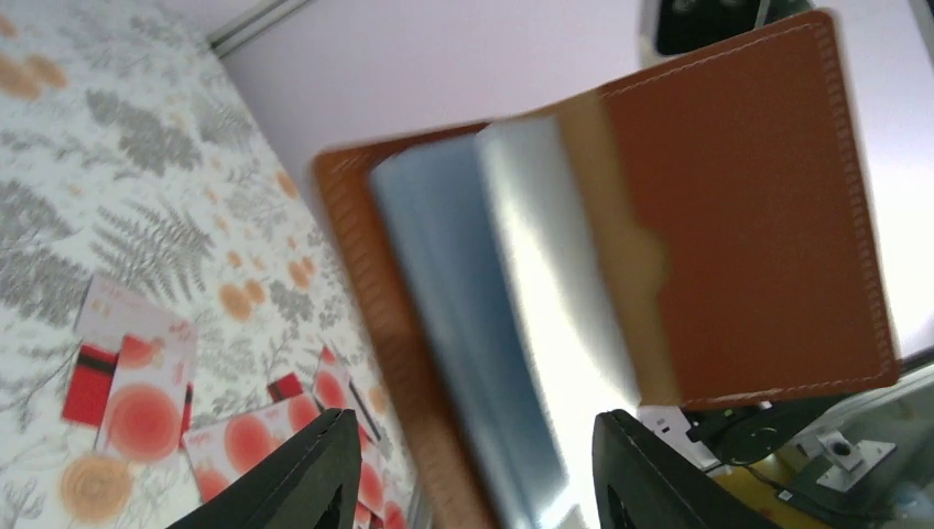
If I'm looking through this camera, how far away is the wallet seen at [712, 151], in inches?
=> Around 4.9 inches.
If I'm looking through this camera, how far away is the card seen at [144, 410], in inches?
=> Around 12.5 inches.
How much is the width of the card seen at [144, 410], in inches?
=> Around 2.0 inches.
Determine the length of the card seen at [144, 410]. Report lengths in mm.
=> Around 84 millimetres.
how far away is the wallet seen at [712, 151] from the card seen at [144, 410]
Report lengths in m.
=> Around 0.364 metres.
